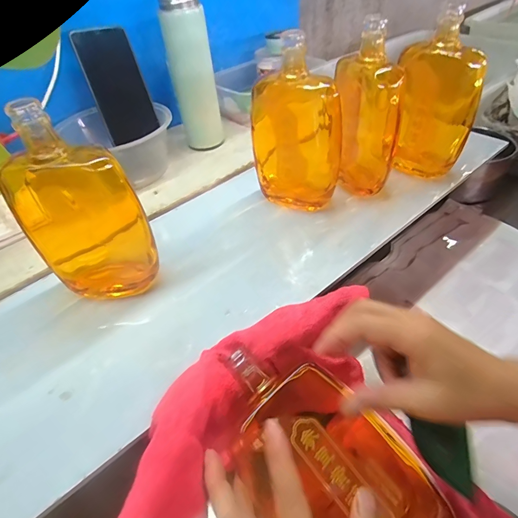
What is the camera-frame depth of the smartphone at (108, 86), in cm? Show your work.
Opposite edges: (94, 28), (139, 139)
Real size across the line of sight ~ 16.7 cm
Apparent size = sqrt((139 - 94)**2 + (139 - 28)**2) = 120 px
Focal length ~ 350 px
Distance = focal length * real size / apparent size = 350 * 16.7 / 120 = 48.7 cm
